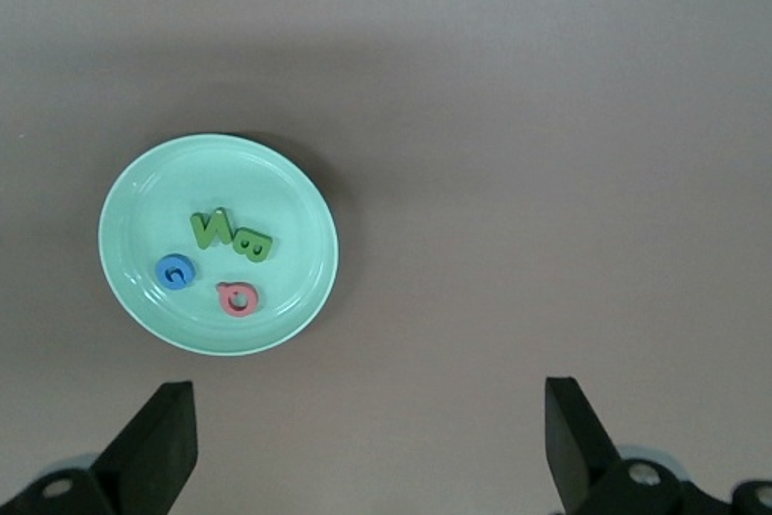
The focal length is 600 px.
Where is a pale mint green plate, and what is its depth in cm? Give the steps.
Location: (199, 173)
Edge pixels: (100, 245), (337, 245)
Apparent size = 337 - 100 = 237 px
Real size: about 19.7 cm
Distance from the camera = focal length * real size / apparent size = 600 * 19.7 / 237 = 49.9 cm
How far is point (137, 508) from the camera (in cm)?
11.7
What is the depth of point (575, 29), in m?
0.480
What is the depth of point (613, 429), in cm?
57.9
